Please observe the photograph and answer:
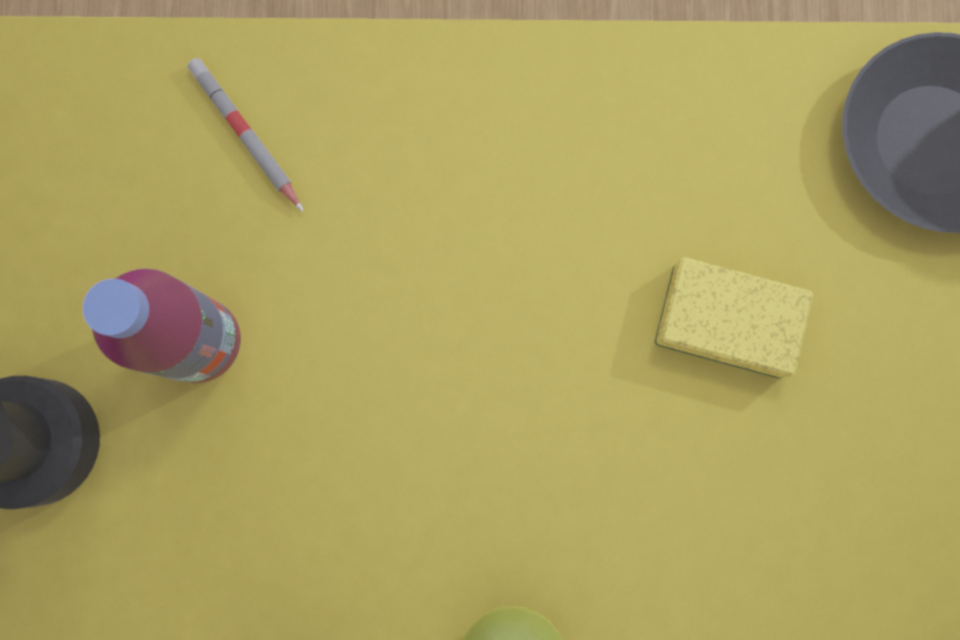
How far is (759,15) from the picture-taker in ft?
4.358

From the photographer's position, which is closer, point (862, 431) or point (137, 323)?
point (137, 323)

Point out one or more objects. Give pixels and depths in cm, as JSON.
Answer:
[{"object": "bottle", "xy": [162, 326], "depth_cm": 48.8}]

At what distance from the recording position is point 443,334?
605 mm

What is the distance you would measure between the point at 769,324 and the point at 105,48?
0.506 meters

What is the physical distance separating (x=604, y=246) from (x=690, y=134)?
4.05 inches

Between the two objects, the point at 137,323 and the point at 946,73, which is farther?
the point at 946,73

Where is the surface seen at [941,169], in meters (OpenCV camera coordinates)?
(0.324, -0.106, 0.617)

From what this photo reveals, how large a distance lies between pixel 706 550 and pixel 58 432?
42.7 centimetres

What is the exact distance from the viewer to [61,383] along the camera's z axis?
588 mm

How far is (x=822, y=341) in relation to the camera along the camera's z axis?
60.3 cm

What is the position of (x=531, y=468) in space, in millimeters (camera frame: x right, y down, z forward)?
(35, 100, 591)

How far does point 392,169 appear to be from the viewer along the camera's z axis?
622 mm

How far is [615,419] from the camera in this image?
1.955ft

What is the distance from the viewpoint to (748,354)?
57.5 cm

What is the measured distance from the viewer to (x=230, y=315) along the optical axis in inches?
23.41

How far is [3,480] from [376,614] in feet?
0.809
